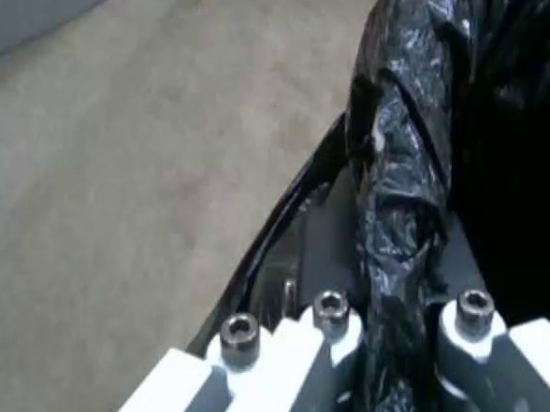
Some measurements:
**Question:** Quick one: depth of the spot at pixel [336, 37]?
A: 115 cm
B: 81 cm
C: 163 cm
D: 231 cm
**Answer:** A

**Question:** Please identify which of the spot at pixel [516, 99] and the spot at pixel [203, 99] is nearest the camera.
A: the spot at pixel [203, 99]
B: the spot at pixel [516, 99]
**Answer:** B

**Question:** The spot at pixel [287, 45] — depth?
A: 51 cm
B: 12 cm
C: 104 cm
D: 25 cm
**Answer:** C

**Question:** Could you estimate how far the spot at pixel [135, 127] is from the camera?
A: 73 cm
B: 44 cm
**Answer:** A

